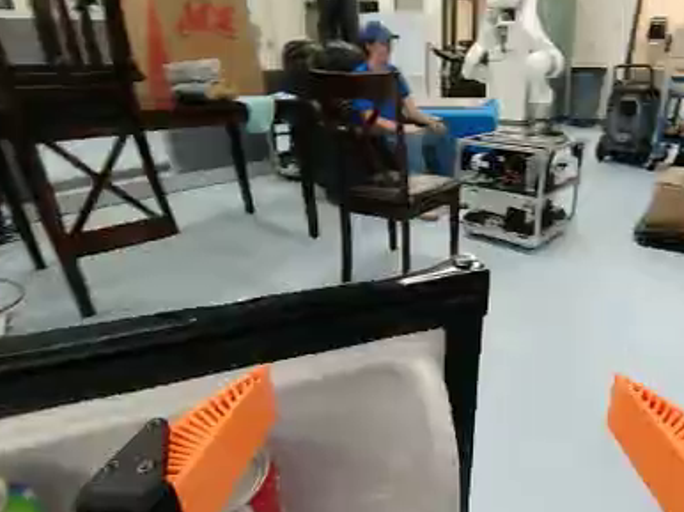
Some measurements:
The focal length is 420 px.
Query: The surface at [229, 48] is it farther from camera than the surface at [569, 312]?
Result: yes
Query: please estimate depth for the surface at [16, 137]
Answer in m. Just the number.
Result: 1.70
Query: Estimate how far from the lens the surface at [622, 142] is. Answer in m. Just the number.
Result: 3.99
